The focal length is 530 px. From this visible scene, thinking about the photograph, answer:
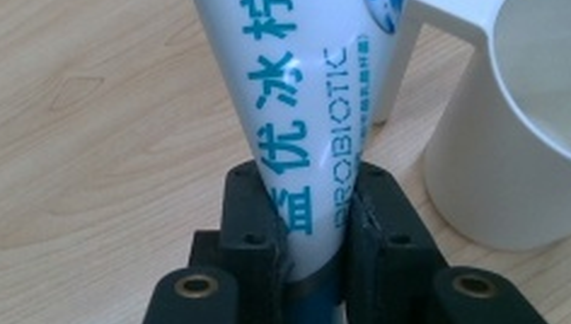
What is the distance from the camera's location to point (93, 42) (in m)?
0.279

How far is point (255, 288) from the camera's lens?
77mm

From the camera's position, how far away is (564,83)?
0.223 meters

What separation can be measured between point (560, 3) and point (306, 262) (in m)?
0.147

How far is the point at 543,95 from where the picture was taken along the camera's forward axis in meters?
0.234

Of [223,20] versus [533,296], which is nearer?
[223,20]

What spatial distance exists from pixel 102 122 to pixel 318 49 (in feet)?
0.681

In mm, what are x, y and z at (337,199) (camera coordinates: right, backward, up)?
(9, -89, -6)

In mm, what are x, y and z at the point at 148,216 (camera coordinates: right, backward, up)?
(-64, -241, -26)

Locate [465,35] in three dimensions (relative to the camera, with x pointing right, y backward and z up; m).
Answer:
(0.055, -0.165, 0.039)

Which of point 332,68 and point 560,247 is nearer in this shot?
point 332,68

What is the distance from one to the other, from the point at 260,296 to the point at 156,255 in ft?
0.549

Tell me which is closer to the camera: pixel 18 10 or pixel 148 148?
pixel 148 148

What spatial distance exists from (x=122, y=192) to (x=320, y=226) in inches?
6.99

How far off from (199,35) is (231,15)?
21.3 cm

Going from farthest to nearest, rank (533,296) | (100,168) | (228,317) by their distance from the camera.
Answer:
(100,168) > (533,296) > (228,317)

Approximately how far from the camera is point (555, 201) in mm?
171

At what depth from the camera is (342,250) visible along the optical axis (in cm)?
9.5

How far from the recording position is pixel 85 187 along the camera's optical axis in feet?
0.810

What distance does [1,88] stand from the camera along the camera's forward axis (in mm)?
270

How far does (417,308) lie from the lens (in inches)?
3.13

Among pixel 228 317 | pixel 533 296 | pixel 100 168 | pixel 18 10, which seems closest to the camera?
pixel 228 317

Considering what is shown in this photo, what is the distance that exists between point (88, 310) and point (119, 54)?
5.25 inches
